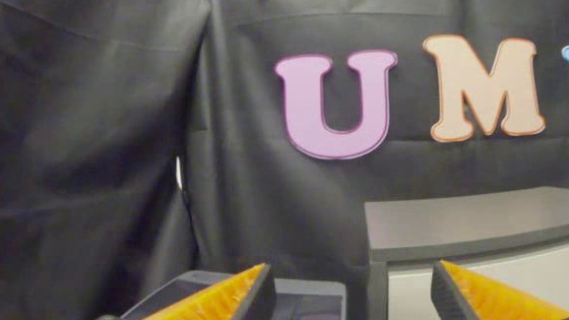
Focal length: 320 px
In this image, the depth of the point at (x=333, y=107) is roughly 76.8 centimetres.
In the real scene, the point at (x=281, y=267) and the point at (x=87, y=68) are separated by 70.8 centimetres, point to point.
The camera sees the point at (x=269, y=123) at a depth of 81.7 centimetres.
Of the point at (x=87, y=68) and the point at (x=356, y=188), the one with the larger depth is the point at (x=356, y=188).
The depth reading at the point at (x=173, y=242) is 76.0 centimetres.
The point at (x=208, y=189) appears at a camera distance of 81.9 centimetres.
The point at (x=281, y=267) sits 82.3 centimetres from the camera.
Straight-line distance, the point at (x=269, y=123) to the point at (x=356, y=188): 28.7 centimetres.
